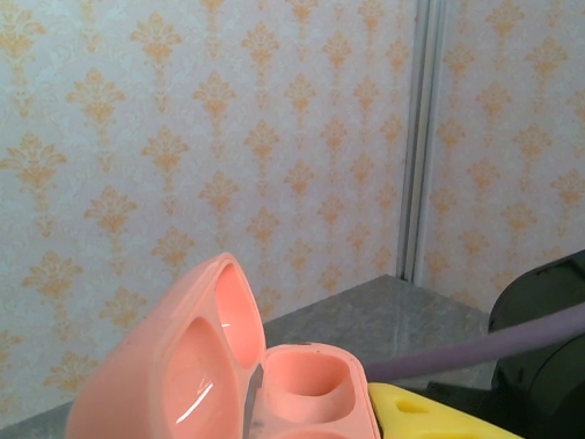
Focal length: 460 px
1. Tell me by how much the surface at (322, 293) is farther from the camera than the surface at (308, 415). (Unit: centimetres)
The front-to-back separation from the surface at (308, 415) back to the surface at (322, 293) is 71.7 cm.
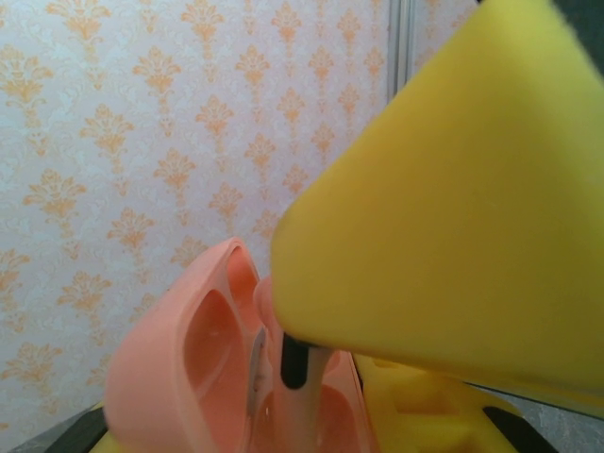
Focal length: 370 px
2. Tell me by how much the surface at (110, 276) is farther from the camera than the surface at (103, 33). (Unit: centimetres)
The front-to-back separation from the surface at (103, 33) back to the surface at (110, 276) is 7.0 cm.
